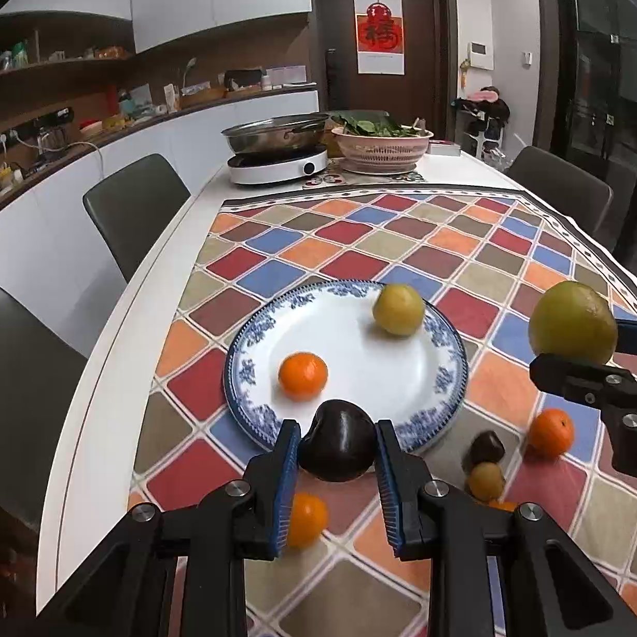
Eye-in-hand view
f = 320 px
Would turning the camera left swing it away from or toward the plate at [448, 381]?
Away from.
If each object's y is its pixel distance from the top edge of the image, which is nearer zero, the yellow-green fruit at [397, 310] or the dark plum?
The yellow-green fruit.
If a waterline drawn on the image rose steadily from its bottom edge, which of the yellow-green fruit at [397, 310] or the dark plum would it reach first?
The dark plum.
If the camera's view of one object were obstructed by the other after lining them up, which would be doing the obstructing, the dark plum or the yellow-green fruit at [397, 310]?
The dark plum.
